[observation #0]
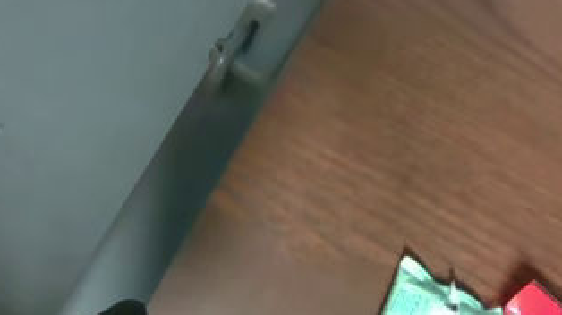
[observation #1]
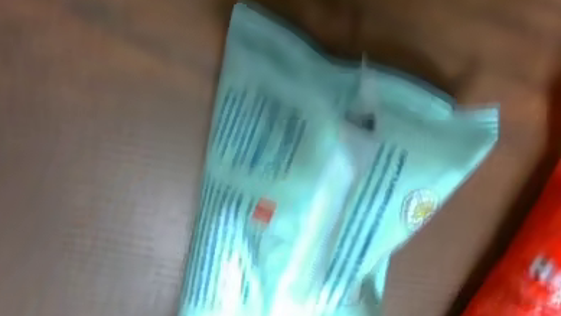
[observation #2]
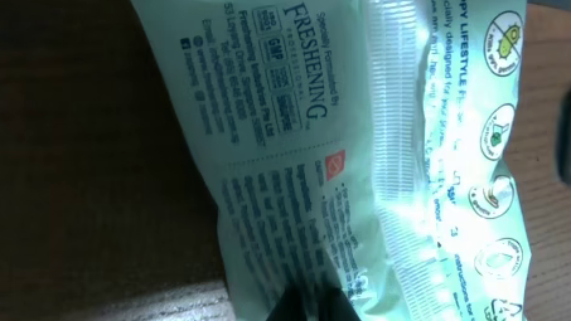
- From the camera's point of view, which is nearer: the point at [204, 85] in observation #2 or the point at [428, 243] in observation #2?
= point at [204, 85] in observation #2
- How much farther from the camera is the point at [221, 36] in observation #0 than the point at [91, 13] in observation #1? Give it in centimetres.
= 26.7
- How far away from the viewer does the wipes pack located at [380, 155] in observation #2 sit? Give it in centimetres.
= 9.2
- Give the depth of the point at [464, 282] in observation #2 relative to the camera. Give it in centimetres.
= 10.8
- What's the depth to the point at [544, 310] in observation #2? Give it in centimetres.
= 16.2
